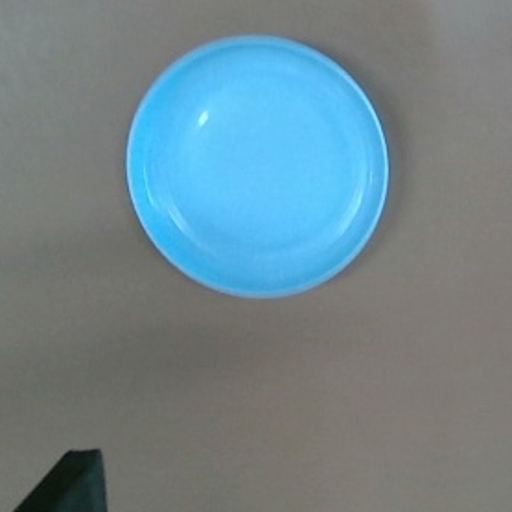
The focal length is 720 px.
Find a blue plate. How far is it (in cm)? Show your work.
Pixel: (258, 150)
Edge pixels: (257, 35), (257, 295)
Span in the image = 295 − 35 = 260 px
Physical span ≈ 19.9 cm
Distance from the camera = focal length × physical span / span in the image = 720 × 19.9 / 260 = 55.1 cm
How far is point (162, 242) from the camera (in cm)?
55.0
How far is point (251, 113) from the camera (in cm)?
55.0
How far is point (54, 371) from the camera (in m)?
0.591
